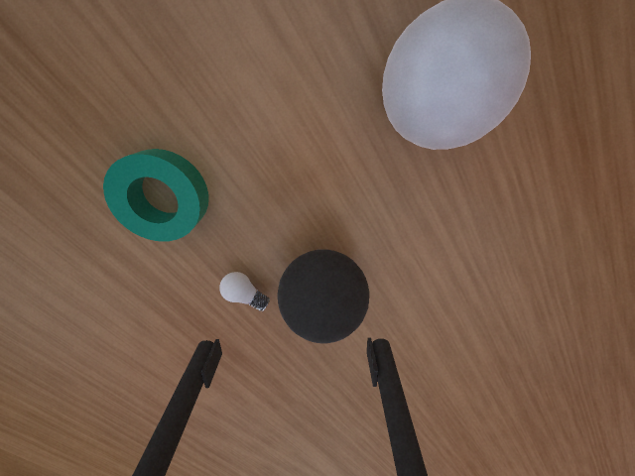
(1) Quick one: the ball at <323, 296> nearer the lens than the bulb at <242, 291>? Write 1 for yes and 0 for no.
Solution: 1
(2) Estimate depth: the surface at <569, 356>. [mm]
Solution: 293 mm
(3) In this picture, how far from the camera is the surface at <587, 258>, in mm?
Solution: 236 mm
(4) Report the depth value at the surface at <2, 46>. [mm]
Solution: 157 mm
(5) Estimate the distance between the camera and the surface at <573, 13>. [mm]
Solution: 158 mm
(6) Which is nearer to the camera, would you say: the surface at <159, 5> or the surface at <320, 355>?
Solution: The surface at <159, 5>
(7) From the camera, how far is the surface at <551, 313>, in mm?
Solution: 264 mm
